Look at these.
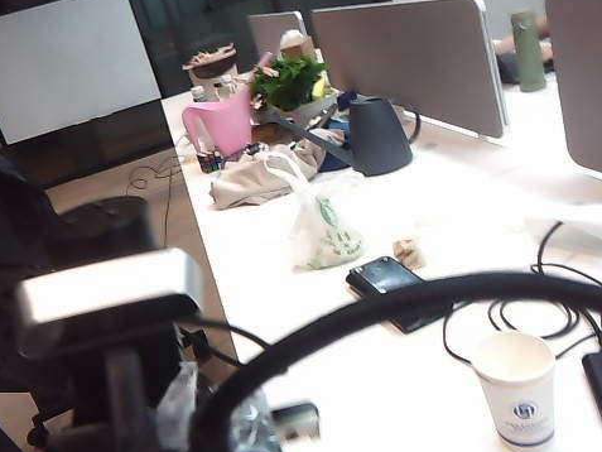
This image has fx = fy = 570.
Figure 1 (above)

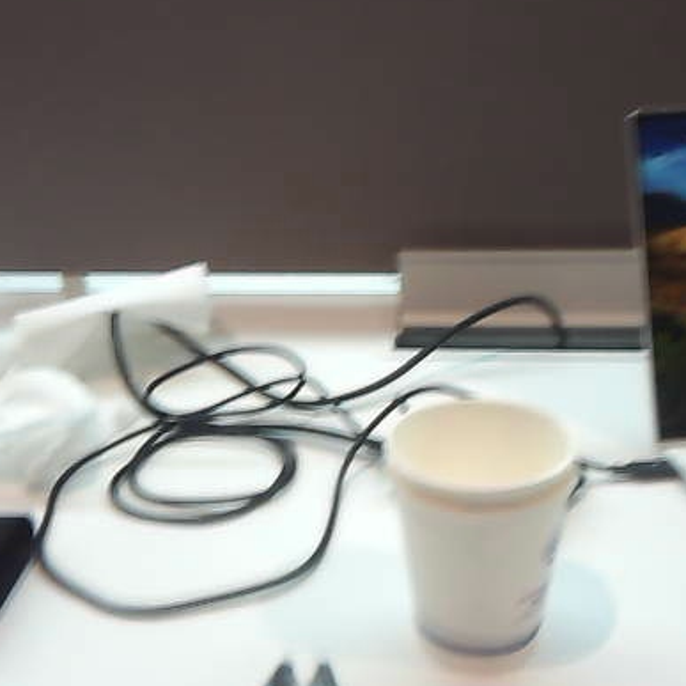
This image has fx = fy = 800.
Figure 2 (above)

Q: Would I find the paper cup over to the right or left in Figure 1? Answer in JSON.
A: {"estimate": "right"}
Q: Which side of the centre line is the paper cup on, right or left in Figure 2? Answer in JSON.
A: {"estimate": "right"}
